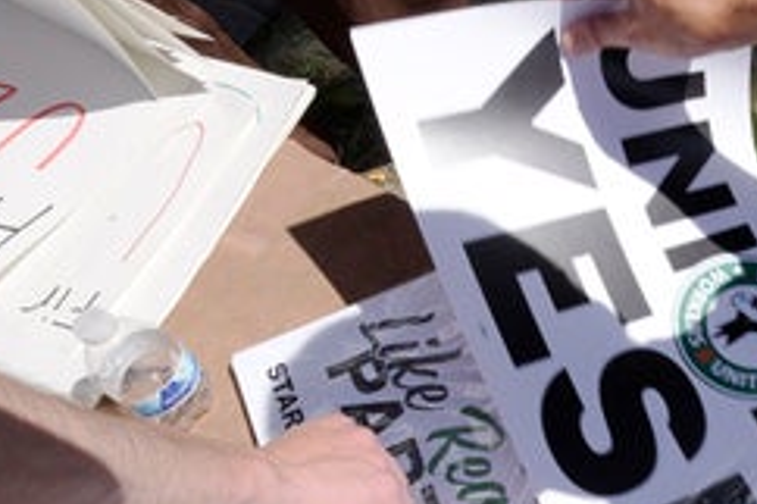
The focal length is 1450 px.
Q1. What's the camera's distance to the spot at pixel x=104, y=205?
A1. 119.4 cm

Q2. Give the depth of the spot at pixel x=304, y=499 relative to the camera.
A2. 98.3 cm

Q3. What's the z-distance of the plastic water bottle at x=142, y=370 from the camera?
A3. 112.5 cm

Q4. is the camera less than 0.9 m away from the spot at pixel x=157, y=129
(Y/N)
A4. N

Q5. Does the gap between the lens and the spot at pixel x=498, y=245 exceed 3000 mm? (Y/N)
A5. N

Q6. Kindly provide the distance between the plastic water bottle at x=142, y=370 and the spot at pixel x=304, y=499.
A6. 22.8 cm

